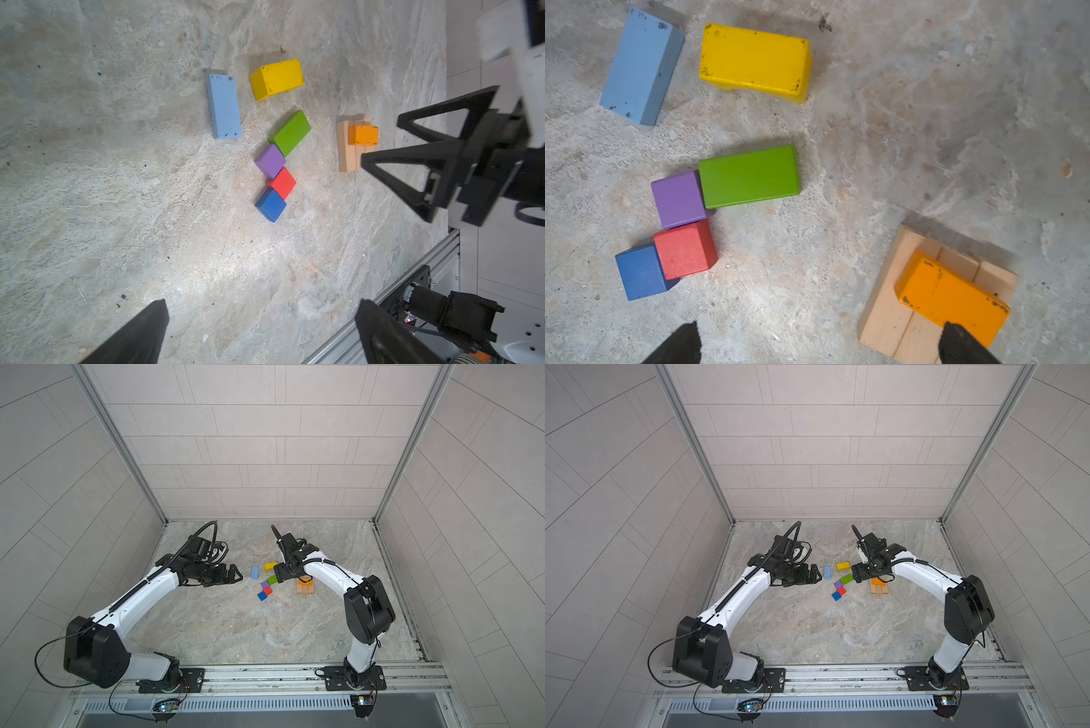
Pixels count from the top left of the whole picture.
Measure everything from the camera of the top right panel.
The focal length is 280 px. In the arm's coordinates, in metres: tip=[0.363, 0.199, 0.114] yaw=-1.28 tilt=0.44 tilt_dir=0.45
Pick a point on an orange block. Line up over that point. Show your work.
Orange block: pixel (951, 297)
Where the gripper would land: (826, 255)
Error right in the image ≈ 0.073 m
Error up in the image ≈ -0.015 m
Image right, in the arm's axes = (cos(yaw), sin(yaw)) = (cos(-1.28), sin(-1.28)) = (0.287, -0.958)
Image up, in the arm's axes = (-sin(yaw), cos(yaw)) = (0.958, 0.287)
Move = error right × image right + error up × image up = 0.073 × (0.287, -0.958) + (-0.015) × (0.958, 0.287) = (0.007, -0.074) m
New position = tip + move = (0.363, 0.199) + (0.007, -0.074) = (0.370, 0.125) m
Distance to move = √(0.007² + (-0.074)²) = 0.074 m
Already lined up (within 0.02 m)? 0.074 ≥ 0.02, so no
